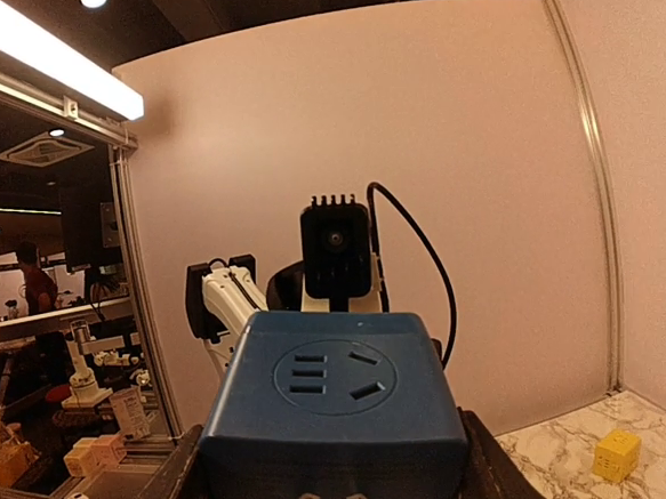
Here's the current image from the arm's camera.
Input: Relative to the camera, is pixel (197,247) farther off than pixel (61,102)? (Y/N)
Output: Y
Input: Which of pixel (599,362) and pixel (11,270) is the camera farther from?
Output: pixel (11,270)
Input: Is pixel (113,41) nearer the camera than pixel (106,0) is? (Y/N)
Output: N
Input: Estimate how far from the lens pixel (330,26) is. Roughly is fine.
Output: 75 centimetres
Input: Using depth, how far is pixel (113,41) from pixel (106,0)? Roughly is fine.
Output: 44 centimetres
